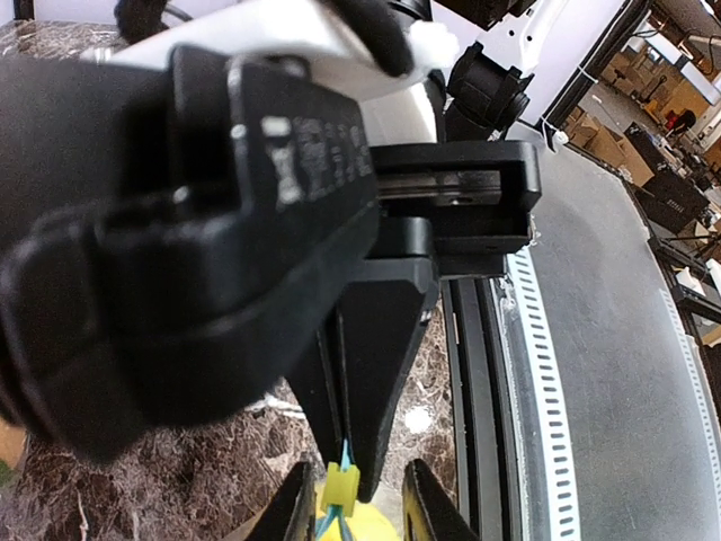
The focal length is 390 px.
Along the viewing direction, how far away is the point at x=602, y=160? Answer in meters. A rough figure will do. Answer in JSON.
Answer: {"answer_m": 0.72}
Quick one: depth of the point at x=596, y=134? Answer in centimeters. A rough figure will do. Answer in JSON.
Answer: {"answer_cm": 259}
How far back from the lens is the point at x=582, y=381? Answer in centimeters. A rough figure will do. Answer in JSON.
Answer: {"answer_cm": 33}
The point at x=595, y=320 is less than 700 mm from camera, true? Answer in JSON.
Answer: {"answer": true}
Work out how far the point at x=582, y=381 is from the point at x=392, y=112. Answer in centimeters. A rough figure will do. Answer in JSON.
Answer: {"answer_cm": 36}
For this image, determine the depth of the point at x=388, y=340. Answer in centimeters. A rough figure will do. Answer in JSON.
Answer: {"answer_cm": 9}
